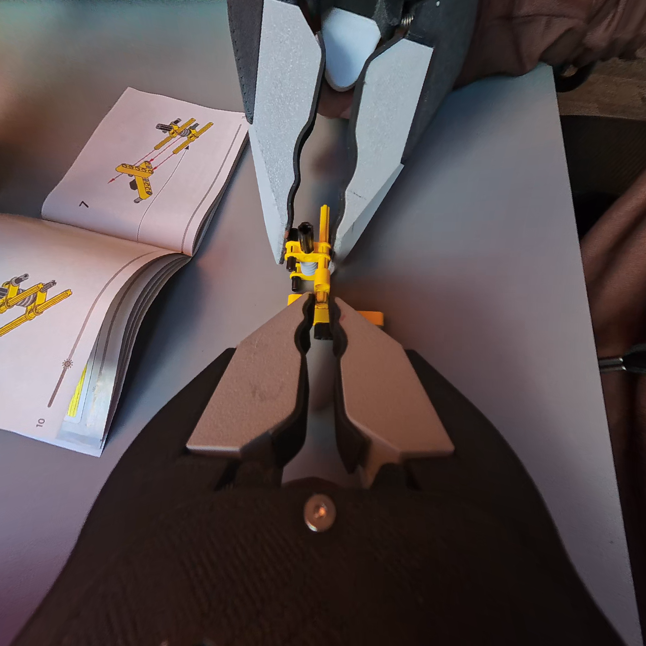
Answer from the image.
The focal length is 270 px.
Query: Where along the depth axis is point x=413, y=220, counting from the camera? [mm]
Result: 180 mm.
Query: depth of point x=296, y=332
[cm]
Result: 10.3 cm.
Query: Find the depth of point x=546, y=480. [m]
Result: 0.138 m.
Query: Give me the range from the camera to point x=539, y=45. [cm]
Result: 19.6 cm.
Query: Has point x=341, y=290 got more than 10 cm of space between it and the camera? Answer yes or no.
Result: Yes.
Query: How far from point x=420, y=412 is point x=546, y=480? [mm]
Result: 122 mm.
